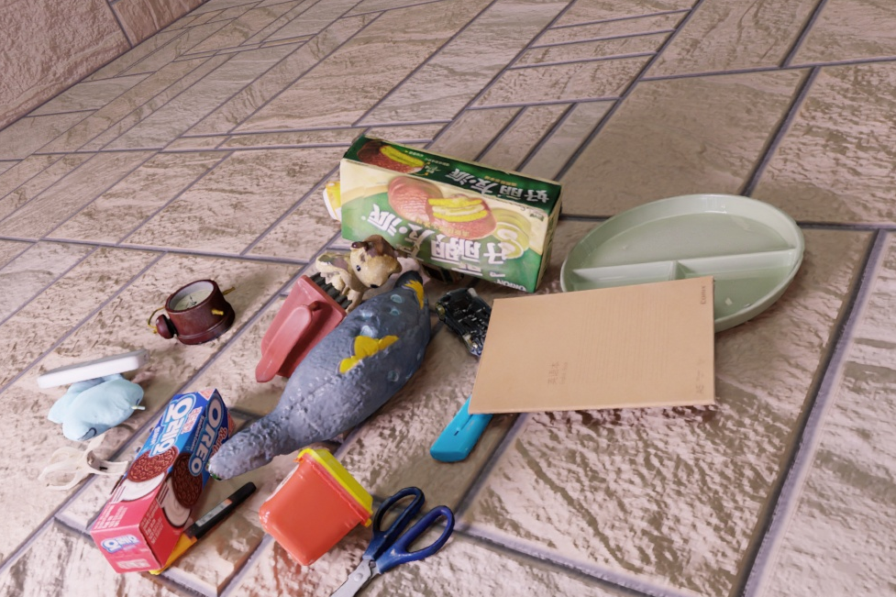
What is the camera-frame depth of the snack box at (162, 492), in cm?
83.5
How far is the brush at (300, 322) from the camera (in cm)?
92.0
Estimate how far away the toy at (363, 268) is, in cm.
96.1
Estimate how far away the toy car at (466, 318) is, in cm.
89.0
